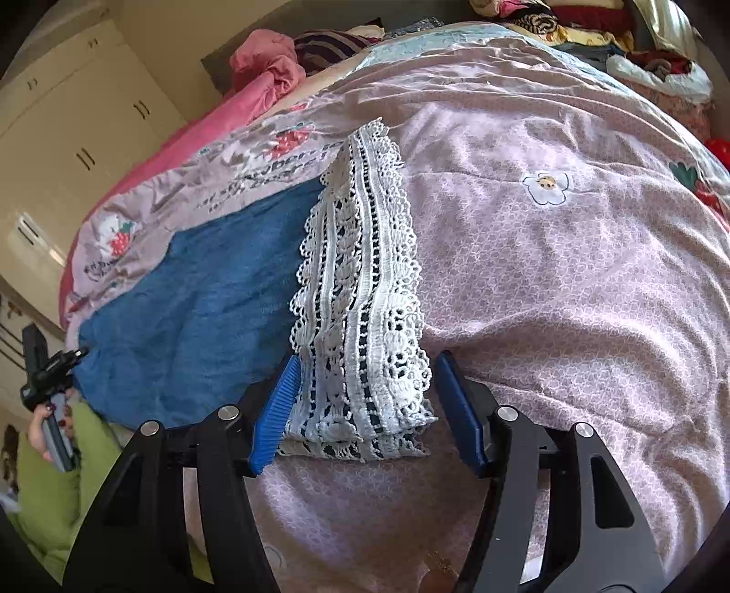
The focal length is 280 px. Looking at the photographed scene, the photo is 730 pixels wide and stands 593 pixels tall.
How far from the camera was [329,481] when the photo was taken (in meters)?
0.099

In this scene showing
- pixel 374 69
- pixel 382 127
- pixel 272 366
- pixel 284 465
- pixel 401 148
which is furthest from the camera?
pixel 374 69

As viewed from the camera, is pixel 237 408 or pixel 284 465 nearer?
pixel 237 408

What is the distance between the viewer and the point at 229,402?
0.445 ft

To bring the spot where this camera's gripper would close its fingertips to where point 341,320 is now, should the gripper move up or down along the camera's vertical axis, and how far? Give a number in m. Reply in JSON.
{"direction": "up", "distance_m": 0.025}

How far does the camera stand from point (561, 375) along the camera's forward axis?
0.083 meters

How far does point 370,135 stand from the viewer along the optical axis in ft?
0.575

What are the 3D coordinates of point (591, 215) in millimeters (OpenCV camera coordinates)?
(120, -40, 108)

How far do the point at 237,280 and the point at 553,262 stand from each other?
191 millimetres

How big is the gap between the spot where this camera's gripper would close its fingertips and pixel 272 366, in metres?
0.051

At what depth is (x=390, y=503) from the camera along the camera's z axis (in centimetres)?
8.4

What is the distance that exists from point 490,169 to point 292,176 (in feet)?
0.700

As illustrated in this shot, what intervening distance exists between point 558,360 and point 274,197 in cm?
24.1

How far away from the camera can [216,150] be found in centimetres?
57.6

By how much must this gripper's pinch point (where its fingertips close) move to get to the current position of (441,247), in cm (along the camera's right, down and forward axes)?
(3.7, -5.8, 0.5)

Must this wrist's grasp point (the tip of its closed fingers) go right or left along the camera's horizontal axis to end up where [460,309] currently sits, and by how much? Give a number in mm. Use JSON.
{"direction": "right", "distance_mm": 40}

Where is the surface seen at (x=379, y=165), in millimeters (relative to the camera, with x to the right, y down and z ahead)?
(9, -76, 159)

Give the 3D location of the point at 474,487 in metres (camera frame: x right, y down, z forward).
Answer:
(0.039, 0.069, 0.075)

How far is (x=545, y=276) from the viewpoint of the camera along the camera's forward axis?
4.21 inches

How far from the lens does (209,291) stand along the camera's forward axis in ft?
0.610

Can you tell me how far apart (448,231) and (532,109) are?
0.155 metres

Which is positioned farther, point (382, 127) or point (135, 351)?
point (135, 351)

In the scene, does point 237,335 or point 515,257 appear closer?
point 515,257

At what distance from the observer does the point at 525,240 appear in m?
0.118

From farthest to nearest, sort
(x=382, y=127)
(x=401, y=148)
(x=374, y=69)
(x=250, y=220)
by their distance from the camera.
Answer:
(x=374, y=69) → (x=250, y=220) → (x=401, y=148) → (x=382, y=127)

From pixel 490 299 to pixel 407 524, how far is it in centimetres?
9.8

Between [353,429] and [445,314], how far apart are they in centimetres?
6.0
